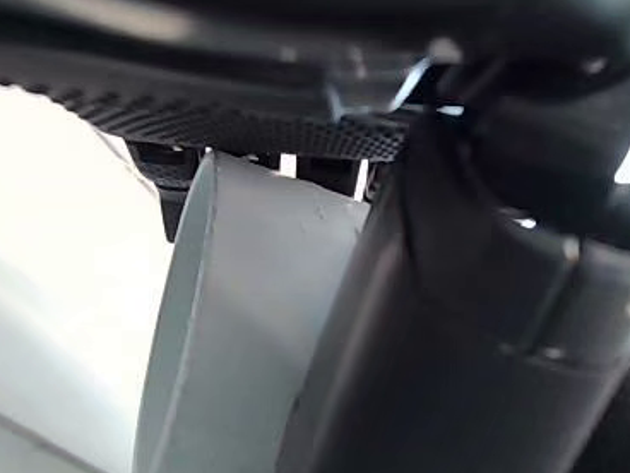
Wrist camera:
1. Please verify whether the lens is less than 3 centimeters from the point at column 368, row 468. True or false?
false
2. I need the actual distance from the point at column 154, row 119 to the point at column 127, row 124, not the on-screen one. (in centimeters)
0.7 centimeters
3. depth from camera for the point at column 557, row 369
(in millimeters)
53 millimeters
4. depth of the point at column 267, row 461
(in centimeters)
8.0 centimeters
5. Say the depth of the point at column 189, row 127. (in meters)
0.084 meters
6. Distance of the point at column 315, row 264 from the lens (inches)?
3.3 inches
